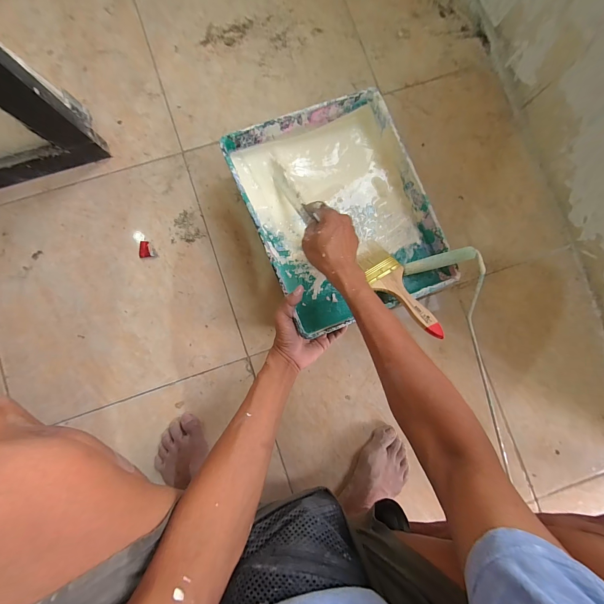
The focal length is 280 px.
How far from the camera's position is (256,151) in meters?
0.48

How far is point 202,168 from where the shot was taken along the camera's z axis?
520mm

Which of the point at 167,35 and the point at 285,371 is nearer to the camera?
the point at 285,371

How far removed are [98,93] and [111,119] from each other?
57 millimetres

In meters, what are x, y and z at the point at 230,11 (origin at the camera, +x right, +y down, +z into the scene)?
(-0.137, -0.557, 0.537)

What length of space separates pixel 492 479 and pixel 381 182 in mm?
443

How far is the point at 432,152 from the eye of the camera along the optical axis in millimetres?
536

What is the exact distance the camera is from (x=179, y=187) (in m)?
0.52

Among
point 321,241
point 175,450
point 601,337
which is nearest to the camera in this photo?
point 321,241

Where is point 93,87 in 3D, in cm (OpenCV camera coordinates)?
(-38.2, -39.3, 51.4)

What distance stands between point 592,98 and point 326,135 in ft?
1.32

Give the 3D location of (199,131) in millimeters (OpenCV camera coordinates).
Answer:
(-191, -319, 523)

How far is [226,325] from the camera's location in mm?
501

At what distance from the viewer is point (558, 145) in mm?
488

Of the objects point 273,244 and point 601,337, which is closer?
point 273,244

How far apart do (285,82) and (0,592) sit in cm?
71.6

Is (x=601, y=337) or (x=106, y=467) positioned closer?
(x=106, y=467)

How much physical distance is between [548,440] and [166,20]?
1.05 m

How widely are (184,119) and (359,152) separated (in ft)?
1.09

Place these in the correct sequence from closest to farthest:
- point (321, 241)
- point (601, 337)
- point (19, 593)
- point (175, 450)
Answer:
point (19, 593) → point (321, 241) → point (175, 450) → point (601, 337)

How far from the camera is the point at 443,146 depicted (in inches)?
21.14

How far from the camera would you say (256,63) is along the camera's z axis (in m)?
0.54

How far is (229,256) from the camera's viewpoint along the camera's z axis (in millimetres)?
512
